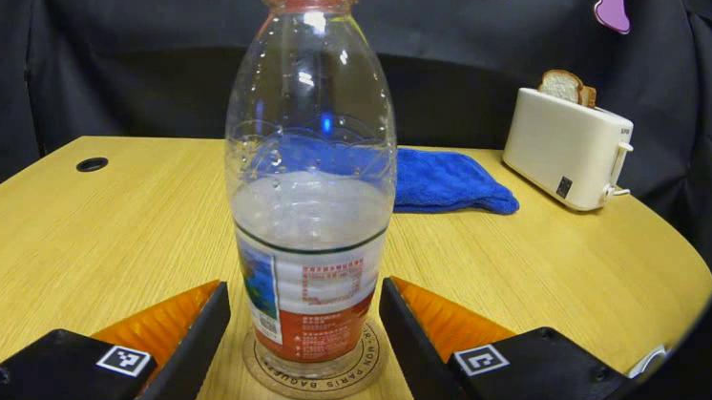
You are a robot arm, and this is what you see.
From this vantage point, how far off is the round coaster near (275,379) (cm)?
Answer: 13.6 cm from the camera.
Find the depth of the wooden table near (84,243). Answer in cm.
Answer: 18.6 cm from the camera.
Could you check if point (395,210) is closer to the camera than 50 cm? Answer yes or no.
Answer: yes
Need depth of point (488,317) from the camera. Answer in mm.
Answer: It's about 193 mm away.
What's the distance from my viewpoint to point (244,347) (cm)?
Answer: I'd estimate 15.5 cm.
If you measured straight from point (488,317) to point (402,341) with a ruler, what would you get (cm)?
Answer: Just about 11.1 cm.
